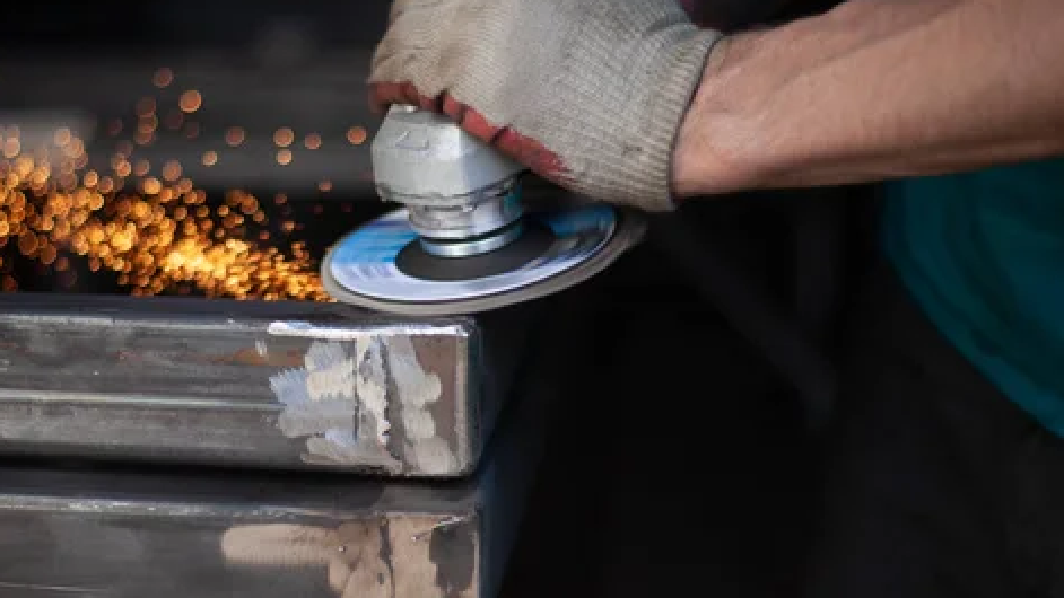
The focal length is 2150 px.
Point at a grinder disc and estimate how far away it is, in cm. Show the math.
Position in the image: (468, 278)
Edges: (321, 280), (622, 247)
Size in pixels = sqrt((622 - 321)**2 + (280 - 247)**2) = 303 px
True size ~ 12.4 cm
Distance from the camera = focal length * true size / size in pixels = 2150 * 12.4 / 303 = 88.0 cm
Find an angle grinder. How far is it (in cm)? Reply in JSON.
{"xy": [484, 188], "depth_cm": 87.1}
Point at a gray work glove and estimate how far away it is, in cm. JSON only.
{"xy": [554, 41], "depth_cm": 84.1}
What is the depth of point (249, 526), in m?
0.869
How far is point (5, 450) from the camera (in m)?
0.892
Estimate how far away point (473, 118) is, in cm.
84.9
